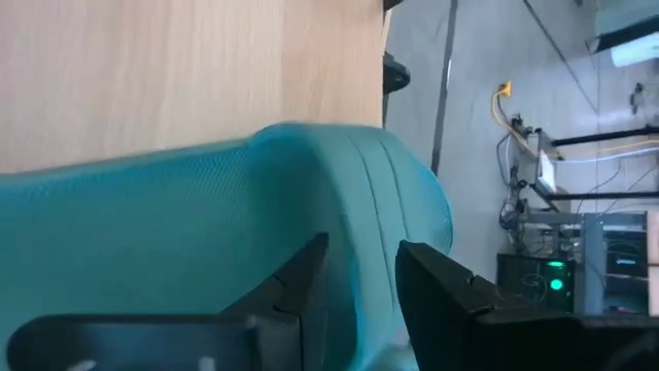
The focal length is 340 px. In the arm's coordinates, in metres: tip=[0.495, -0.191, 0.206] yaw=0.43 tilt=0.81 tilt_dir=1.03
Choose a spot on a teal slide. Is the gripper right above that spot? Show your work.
Teal slide: pixel (151, 233)
Where the gripper would land: (351, 241)
Offset right in the image: about -0.053 m
Offset up in the image: about 0.002 m
Image right, in the arm's axes = (cos(yaw), sin(yaw)) = (cos(0.43), sin(0.43)) = (0.909, 0.417)
Image up, in the arm's axes = (-sin(yaw), cos(yaw)) = (-0.417, 0.909)
Move = offset right * image right + offset up * image up = -0.053 * (0.909, 0.417) + 0.002 * (-0.417, 0.909) = (-0.049, -0.020) m
New position = tip + move = (0.495, -0.191) + (-0.049, -0.020) = (0.446, -0.211) m
Distance to move = sqrt((-0.049)^2 + (-0.020)^2) = 0.053 m
Lined up (within 0.02 m)? 0.053 >= 0.02, so no
